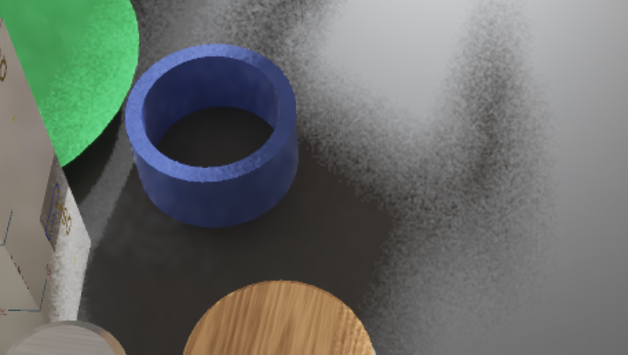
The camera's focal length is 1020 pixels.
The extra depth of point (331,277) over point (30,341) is 16.3 centimeters.
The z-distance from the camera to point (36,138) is 46.4 centimeters.
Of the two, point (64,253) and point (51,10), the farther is point (51,10).
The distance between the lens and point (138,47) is 62.0 centimeters.
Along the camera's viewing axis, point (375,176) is 59.2 centimeters out.
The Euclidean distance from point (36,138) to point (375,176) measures 20.7 centimeters.
